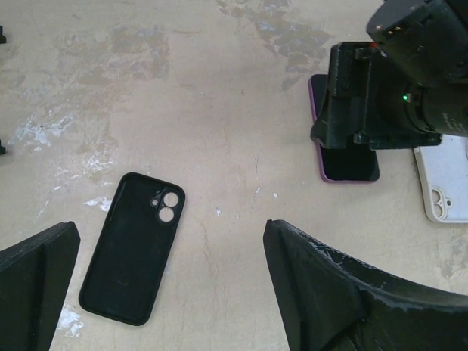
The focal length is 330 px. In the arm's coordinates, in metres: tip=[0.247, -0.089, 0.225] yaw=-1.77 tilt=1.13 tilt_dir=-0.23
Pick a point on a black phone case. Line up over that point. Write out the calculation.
Black phone case: at (134, 249)
Going straight down, the gripper lands at: (166, 253)
Offset right in the image: about -0.035 m
Offset up in the image: about 0.004 m
Image right, in the arm's axes = (cos(yaw), sin(yaw)) = (cos(-1.77), sin(-1.77)) = (-0.198, -0.980)
Image up, in the arm's axes = (-sin(yaw), cos(yaw)) = (0.980, -0.198)
Move = offset right * image right + offset up * image up = -0.035 * (-0.198, -0.980) + 0.004 * (0.980, -0.198) = (0.011, 0.034) m
Goal = tip + move = (0.247, -0.089) + (0.011, 0.034) = (0.258, -0.055) m
Length of the move = sqrt(0.011^2 + 0.034^2) = 0.036 m
Lined up already (within 0.02 m)? 0.036 >= 0.02, so no
